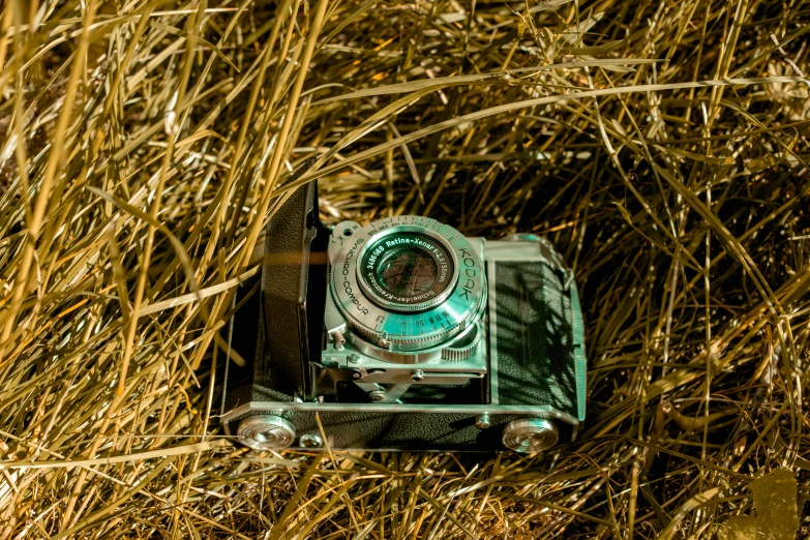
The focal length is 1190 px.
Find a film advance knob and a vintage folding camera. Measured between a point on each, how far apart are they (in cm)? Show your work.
Film advance knob: pixel (530, 435), depth ≈ 40.3 cm
Vintage folding camera: pixel (406, 338), depth ≈ 37.3 cm
Offset across the image ≈ 5.4 cm
Depth offset = 40.3 - 37.3 = 3.0 cm
Straight-line distance = sqrt(offset across the image^2 + depth offset^2) = sqrt(5.4^2 + 3.0^2) = 6.2 cm
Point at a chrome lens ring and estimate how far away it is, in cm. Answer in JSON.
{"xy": [422, 313], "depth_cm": 37.7}
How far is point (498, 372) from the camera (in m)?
0.40
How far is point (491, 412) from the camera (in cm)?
39.5
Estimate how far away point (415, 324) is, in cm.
37.5
